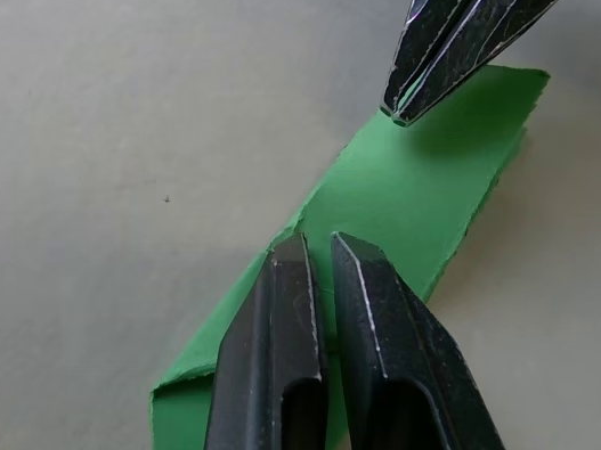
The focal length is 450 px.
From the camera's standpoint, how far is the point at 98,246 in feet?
0.325

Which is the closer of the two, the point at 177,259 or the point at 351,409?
the point at 351,409

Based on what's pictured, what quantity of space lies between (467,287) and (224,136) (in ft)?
0.228

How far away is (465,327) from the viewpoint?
10.1 centimetres

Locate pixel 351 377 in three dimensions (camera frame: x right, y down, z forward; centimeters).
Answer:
(0.8, 2.5, 7.3)

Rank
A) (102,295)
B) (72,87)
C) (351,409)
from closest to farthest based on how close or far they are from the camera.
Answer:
(351,409) → (102,295) → (72,87)

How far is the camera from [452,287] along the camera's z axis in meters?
0.104

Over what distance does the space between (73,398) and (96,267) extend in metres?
0.027

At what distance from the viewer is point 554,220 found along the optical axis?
0.370 feet

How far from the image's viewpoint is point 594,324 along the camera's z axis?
103mm

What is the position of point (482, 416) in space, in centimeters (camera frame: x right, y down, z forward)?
(2.3, 2.5, 5.9)

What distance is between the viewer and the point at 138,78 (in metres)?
0.122

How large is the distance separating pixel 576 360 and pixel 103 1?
159 millimetres

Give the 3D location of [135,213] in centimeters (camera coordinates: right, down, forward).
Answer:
(-3.9, -0.3, 10.3)

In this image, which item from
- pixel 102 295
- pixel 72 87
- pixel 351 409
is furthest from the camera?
pixel 72 87

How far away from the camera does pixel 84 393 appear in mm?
86

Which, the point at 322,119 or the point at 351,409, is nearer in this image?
the point at 351,409

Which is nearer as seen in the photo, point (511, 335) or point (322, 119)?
point (511, 335)

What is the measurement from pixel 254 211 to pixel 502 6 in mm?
70

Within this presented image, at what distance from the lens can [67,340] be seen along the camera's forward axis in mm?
90

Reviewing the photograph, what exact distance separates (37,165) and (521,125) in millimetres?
122

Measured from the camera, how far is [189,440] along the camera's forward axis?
8.2 centimetres

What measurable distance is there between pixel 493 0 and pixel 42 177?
0.362 ft
